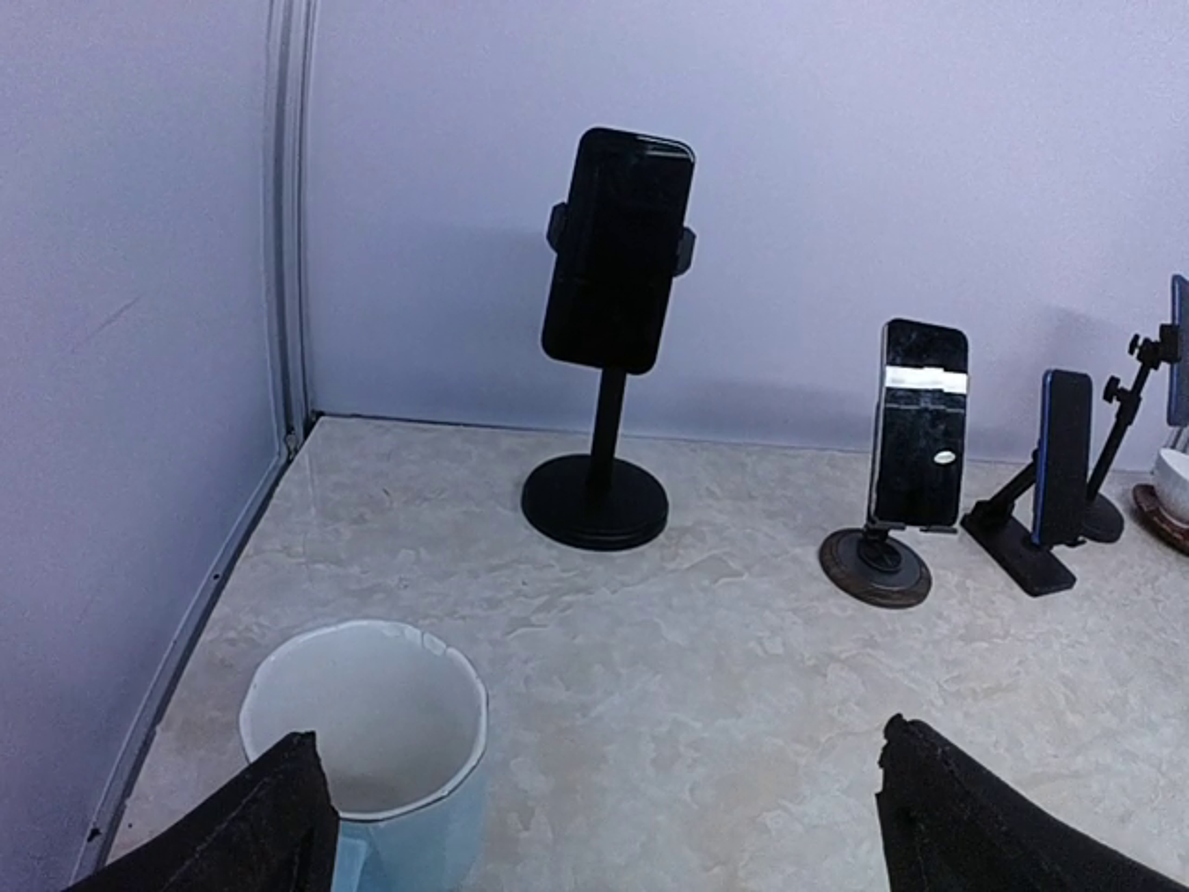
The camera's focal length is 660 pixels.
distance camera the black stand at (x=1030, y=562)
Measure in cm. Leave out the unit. 48.9
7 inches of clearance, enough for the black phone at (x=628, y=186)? Yes.
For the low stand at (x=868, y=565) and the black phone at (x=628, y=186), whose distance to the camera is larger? low stand
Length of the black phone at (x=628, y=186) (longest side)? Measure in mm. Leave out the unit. 144
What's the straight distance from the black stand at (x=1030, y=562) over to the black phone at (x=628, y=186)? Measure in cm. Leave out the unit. 46.2
